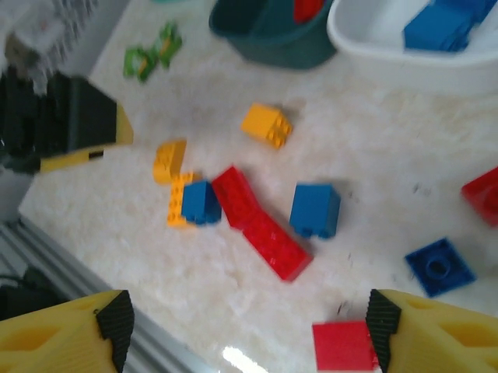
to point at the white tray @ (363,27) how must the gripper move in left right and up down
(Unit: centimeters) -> 11.7cm right, 8.7cm up
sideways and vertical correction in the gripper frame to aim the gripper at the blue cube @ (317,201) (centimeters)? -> 5.7cm right, 4.8cm down
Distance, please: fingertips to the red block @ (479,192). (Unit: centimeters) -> 20.0cm
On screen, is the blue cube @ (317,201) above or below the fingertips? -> Above
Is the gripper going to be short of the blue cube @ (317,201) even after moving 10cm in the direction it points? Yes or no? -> Yes
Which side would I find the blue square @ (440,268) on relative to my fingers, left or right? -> Right
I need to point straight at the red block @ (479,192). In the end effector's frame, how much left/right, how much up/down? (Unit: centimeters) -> 16.0cm right, 2.0cm down
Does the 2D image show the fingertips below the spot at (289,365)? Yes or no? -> No
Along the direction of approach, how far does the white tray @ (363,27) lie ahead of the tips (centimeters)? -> 28.0cm
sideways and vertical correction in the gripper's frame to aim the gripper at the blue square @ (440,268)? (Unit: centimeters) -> 12.9cm right, 6.5cm down
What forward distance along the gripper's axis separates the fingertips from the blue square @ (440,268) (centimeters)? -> 9.3cm
